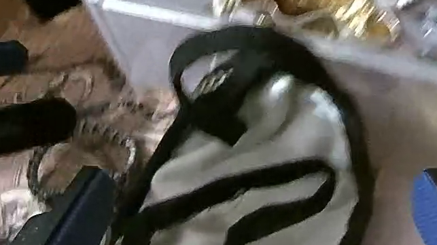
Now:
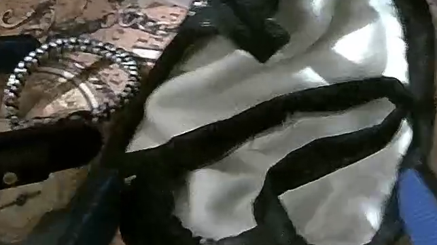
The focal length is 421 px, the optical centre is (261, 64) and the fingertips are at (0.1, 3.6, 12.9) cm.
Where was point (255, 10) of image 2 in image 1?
[226, 105]
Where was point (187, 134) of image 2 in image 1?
[166, 202]
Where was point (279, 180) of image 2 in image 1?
[237, 236]
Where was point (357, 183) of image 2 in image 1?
[312, 237]
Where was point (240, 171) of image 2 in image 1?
[208, 230]
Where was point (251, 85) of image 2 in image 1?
[223, 165]
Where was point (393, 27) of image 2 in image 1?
[334, 114]
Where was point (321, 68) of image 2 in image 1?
[276, 149]
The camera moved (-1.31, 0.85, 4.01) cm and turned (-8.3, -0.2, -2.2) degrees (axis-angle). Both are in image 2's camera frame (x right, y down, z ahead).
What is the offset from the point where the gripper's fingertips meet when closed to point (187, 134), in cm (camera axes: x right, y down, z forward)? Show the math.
Match in image 1: (166, 202)
Lens distortion: too large to triangulate
Depth by eye ≈ 11.3 cm
Right of the camera = (x − centre x) × depth ÷ focal length = (187 − 261) × 11.3 ÷ 421 = -2.0 cm
Down from the camera = (y − centre y) × depth ÷ focal length = (134 − 64) × 11.3 ÷ 421 = 1.9 cm
From the fingertips = (right, down, depth) − fingertips = (-2.0, 1.9, 11.3) − (0.1, 3.6, 12.9) = (-2.1, -1.7, -1.6) cm
Between the fingers? no
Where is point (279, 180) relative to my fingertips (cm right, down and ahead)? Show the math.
Match in image 1: (237, 236)
Lens distortion: noticeable, but triangulation still works here
Corrected for the turn = (237, 236) rotated by (8.3, 0.2, 2.2) degrees = (234, 167)
Parallax in x = 234 − 279 = -45 px
Pixels from centre = 234 − 261 = -27 px
Depth = (focal length × move right − pixels from centre × move ahead) ÷ parallax = (421 × (-1.31) − (-27) × 4.01) ÷ (-45) = (-551.51 − (-108.27)) ÷ (-45) = -443.24 ÷ (-45) = 9.8 cm
Right of the camera = (x − centre x) × depth ÷ focal length = (279 − 261) × 9.8 ÷ 421 = 0.4 cm
Down from the camera = (y − centre y) × depth ÷ focal length = (180 − 64) × 9.8 ÷ 421 = 2.7 cm
From the fingertips = (right, down, depth) − fingertips = (0.4, 2.7, 9.8) − (0.1, 3.6, 12.9) = (0.3, -0.9, -3.1) cm
Between the fingers? maybe
